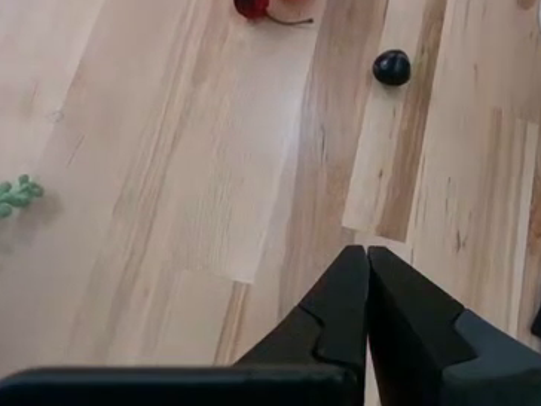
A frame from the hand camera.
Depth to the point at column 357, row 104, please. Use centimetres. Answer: 31.9 cm
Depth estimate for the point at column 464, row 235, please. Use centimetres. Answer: 31.1 cm
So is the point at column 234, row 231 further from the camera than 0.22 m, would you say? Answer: yes
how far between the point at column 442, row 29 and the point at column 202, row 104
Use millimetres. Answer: 184 mm
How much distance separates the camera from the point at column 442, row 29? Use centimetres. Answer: 33.9 cm
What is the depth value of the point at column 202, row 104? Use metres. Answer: 0.305 m
